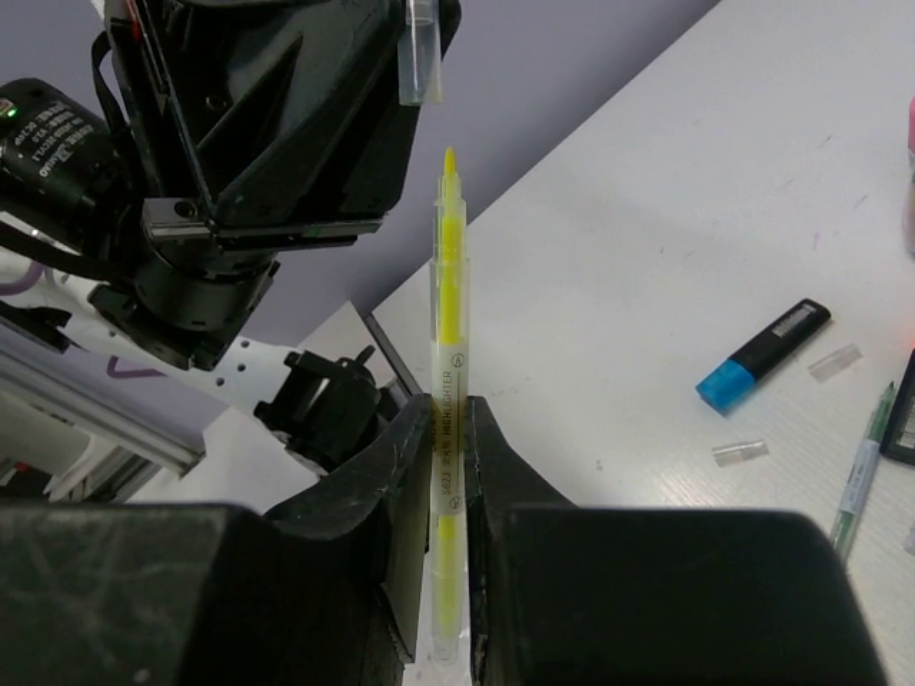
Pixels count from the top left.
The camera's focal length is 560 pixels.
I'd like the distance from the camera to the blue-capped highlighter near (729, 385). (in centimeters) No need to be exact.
around 40 cm
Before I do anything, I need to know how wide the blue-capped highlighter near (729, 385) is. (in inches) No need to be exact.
around 1 in
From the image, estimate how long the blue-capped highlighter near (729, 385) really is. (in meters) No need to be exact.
around 0.11 m
